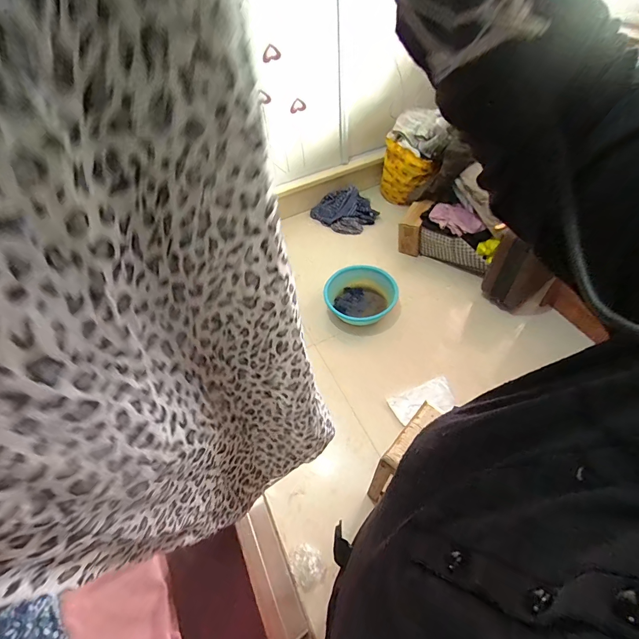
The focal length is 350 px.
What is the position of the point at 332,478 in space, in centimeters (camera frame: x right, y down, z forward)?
(4.9, 59.0, 129.2)

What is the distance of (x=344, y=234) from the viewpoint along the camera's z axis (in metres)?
2.274

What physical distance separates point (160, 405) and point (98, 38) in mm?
212

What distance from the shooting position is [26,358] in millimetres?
160

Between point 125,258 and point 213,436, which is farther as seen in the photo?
point 213,436

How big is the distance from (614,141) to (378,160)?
2.290m

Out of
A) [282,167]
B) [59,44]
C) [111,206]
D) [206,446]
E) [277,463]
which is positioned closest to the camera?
[59,44]

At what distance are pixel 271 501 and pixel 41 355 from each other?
1242 mm

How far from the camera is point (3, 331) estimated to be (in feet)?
0.489

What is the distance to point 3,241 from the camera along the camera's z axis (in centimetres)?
13.9

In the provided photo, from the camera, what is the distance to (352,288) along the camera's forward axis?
1892mm

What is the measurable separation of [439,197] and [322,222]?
2.414 ft

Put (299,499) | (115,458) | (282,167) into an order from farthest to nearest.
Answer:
(282,167) > (299,499) > (115,458)

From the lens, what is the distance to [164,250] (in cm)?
22.7

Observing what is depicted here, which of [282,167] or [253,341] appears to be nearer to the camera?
[253,341]

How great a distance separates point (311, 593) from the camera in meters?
1.065

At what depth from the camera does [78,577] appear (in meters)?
0.232

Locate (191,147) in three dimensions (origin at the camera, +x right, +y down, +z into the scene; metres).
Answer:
(-0.072, -0.097, 0.198)

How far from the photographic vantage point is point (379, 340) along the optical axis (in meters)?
2.340

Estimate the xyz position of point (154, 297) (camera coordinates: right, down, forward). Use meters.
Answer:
(-0.108, -0.015, 0.228)

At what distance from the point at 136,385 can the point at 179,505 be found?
0.172 metres

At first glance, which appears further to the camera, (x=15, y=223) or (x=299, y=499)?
(x=299, y=499)

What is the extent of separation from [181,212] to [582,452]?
0.258 m
